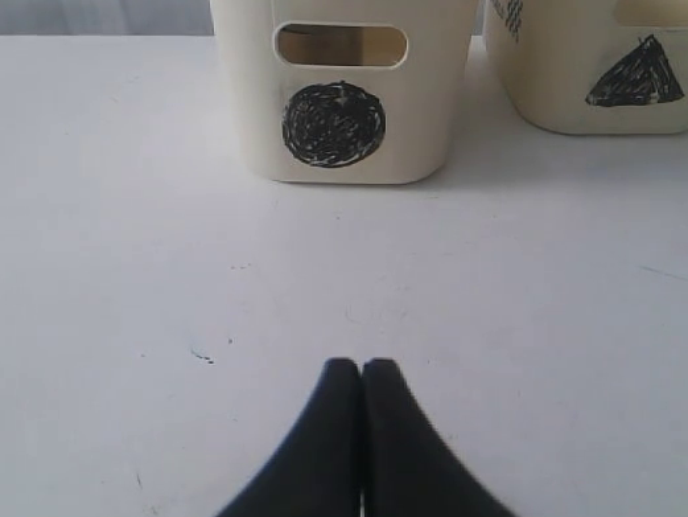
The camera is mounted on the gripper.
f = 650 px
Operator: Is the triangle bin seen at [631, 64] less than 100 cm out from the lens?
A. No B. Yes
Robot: B
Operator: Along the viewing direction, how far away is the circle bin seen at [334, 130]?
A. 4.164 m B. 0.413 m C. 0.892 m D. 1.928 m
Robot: B
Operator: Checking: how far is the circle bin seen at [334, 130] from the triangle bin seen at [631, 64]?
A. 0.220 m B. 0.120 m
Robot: A
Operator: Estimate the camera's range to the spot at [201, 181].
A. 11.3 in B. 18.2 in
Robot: B
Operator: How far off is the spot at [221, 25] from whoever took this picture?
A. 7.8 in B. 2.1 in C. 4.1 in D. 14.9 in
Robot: D
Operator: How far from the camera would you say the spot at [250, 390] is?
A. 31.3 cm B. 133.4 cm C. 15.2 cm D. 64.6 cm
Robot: A
